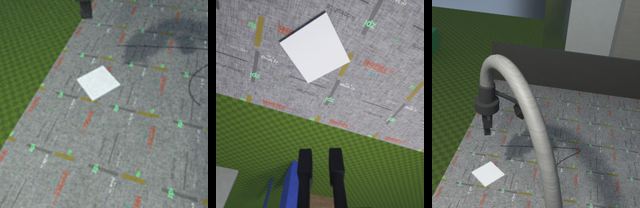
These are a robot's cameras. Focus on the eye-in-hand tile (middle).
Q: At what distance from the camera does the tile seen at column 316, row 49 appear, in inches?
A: 11.0 inches
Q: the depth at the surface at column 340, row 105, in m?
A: 0.361 meters
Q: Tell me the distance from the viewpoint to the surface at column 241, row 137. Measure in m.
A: 1.780 meters
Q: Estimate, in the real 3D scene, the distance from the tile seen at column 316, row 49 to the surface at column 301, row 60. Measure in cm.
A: 3.4 centimeters
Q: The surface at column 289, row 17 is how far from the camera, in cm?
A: 25.5 centimeters
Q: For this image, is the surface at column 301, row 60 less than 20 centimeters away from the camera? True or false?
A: false
